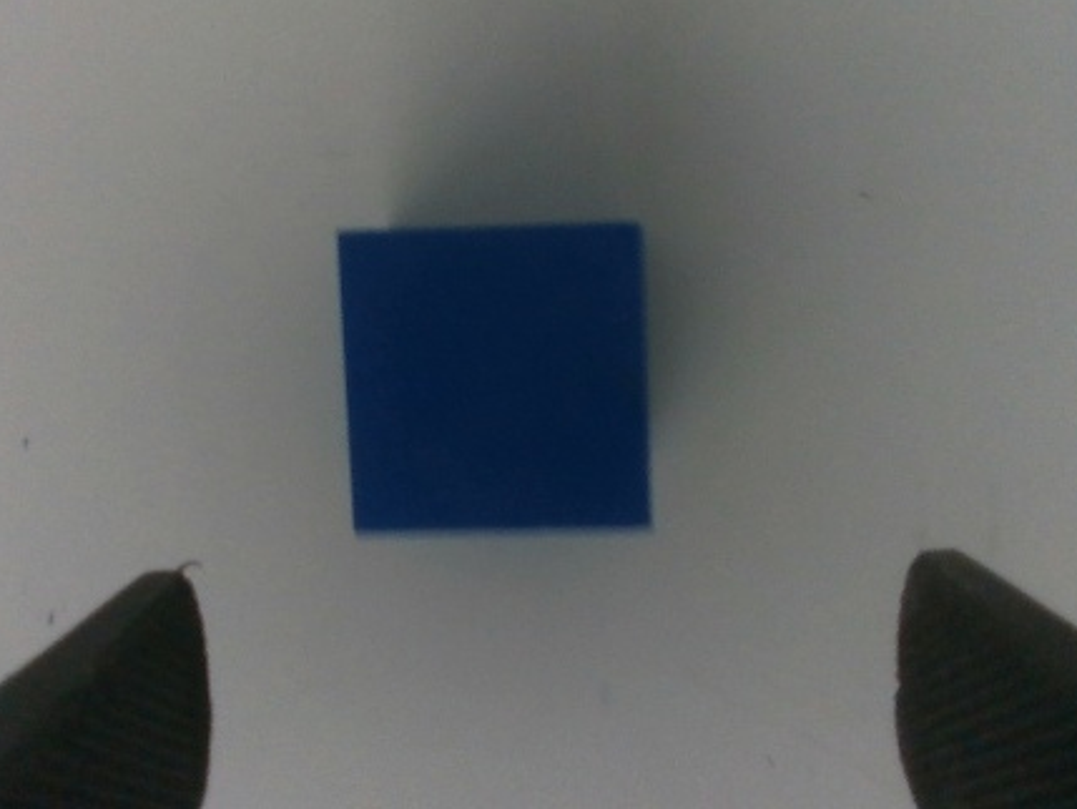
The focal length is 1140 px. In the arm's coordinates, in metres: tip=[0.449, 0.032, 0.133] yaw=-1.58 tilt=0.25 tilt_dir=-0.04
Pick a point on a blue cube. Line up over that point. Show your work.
Blue cube: pixel (493, 378)
Going straight down, the gripper lands at: (534, 499)
Gap right in the image ≈ -0.006 m
Gap up in the image ≈ 0.020 m
Image right, in the arm's axes = (cos(yaw), sin(yaw)) = (cos(-1.58), sin(-1.58)) = (-0.009, -1.000)
Image up, in the arm's axes = (-sin(yaw), cos(yaw)) = (1.000, -0.009)
Move = gap right × image right + gap up × image up = -0.006 × (-0.009, -1.000) + 0.020 × (1.000, -0.009) = (0.020, 0.006) m
Goal = tip + move = (0.449, 0.032) + (0.020, 0.006) = (0.469, 0.038) m
Distance to move = √(0.020² + 0.006²) = 0.021 m
Lined up to begin with (within 0.02 m)? 0.021 ≥ 0.02, so no
